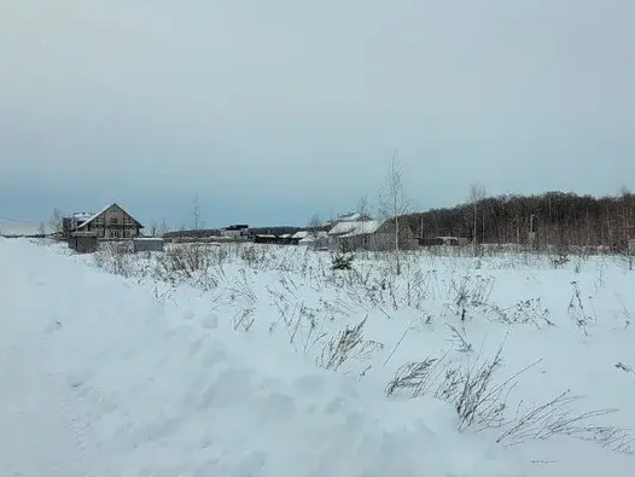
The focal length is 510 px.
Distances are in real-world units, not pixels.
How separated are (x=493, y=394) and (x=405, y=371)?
40.8 inches

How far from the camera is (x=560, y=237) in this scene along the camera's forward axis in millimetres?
32342

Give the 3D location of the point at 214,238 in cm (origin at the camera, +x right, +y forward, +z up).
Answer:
(-757, 4024, 2)

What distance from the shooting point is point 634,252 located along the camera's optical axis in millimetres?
24150

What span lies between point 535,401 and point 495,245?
27485 millimetres

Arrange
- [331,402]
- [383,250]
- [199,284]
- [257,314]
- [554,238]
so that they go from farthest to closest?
[554,238] → [383,250] → [199,284] → [257,314] → [331,402]

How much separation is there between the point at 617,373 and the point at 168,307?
725cm

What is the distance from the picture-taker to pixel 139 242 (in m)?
44.8

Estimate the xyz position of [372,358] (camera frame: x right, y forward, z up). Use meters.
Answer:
(0.76, 6.75, -1.58)

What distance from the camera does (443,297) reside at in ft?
39.0

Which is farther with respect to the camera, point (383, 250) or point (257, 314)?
point (383, 250)

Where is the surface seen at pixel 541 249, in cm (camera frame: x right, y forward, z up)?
(1326, 2856, -66)

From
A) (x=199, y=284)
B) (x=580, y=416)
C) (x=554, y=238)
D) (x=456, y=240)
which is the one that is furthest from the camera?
(x=456, y=240)

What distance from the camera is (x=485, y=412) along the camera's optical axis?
4.75 metres

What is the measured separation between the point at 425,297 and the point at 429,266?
8.25m

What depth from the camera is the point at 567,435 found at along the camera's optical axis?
14.6 feet

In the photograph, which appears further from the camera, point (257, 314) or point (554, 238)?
point (554, 238)

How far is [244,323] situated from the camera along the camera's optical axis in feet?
27.0

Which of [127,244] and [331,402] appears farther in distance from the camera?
[127,244]

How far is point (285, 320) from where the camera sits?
28.0 feet

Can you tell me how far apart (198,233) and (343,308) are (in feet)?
89.3

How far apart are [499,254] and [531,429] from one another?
2356cm

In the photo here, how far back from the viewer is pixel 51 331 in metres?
9.00
